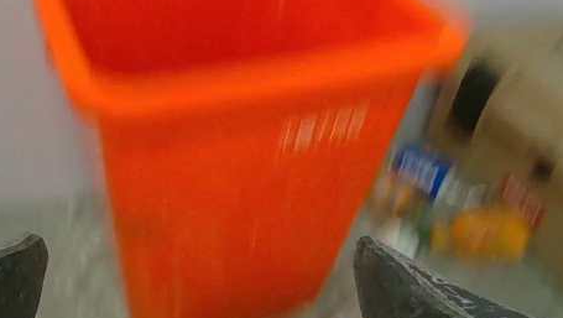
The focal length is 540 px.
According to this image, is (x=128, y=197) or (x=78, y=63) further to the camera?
(x=128, y=197)

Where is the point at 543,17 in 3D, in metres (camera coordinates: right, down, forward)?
(0.398, -0.215, 0.875)

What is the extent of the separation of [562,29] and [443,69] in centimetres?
50.3

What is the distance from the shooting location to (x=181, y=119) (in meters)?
0.32

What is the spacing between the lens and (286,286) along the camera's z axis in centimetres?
58.6

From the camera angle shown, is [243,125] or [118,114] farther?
[243,125]

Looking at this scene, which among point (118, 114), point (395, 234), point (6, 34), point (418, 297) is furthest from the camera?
point (395, 234)

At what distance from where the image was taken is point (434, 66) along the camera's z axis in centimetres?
40.1

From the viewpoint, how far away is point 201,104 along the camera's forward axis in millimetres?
317

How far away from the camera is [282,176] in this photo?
431 millimetres

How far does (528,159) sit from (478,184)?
0.11 m

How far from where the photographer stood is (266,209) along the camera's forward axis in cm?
45.6

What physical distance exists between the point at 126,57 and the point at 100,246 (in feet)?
0.84

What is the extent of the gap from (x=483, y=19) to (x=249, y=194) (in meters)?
0.57

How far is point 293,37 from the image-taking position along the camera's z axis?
2.036 feet

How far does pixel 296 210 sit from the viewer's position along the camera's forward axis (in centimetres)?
48.3

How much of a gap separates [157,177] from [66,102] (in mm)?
336

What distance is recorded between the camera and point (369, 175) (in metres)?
0.50

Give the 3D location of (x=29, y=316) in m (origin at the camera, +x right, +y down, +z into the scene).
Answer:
(-0.064, 0.040, 0.128)

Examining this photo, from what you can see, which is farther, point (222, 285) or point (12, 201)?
point (12, 201)

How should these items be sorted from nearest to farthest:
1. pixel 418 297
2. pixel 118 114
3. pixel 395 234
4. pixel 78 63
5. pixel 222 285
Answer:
pixel 418 297 → pixel 118 114 → pixel 78 63 → pixel 222 285 → pixel 395 234

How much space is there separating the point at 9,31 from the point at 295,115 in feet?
1.21

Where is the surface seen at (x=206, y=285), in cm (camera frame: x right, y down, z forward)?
(-7.3, 12.1, 50.1)
